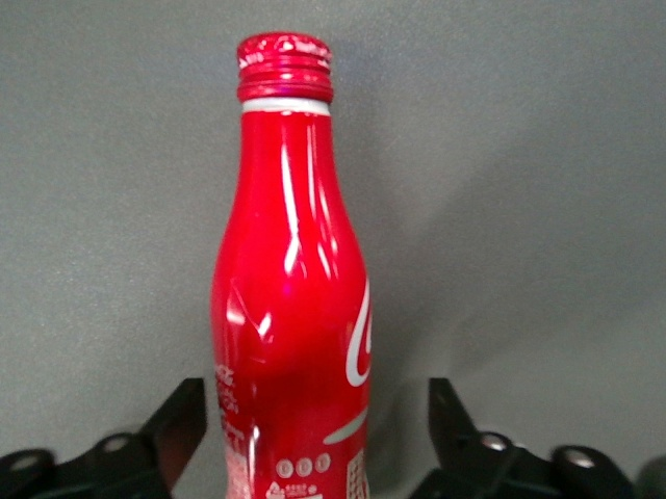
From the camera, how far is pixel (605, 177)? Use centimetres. ~16 cm.
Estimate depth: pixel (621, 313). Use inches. ~6 in.
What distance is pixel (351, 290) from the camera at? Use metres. ~0.12 m.
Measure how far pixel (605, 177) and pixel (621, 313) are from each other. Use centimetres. ~6 cm.
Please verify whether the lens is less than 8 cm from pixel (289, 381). Nope.
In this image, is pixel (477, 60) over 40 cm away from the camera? Nope.
